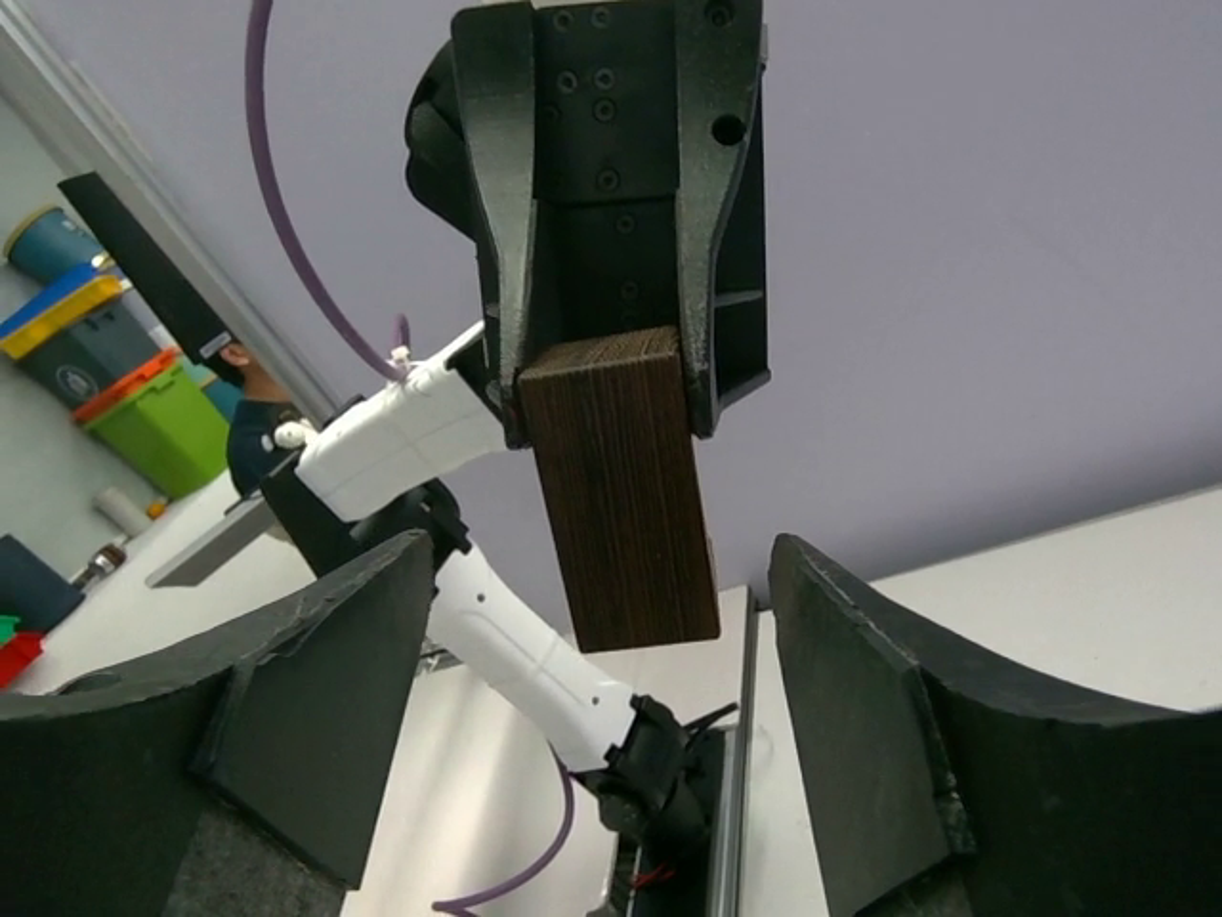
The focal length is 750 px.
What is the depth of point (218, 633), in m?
0.09
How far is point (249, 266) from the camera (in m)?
0.75
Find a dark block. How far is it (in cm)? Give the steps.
Location: (619, 488)
Endpoints: (546, 504), (697, 481)
Size in the image = √((697 - 546)² + (504 - 481)²) = 153 px
Real size ≈ 2.9 cm
Distance = focal length · real size / size in the image = 750 · 2.9 / 153 = 14.2 cm
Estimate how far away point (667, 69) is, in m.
0.18
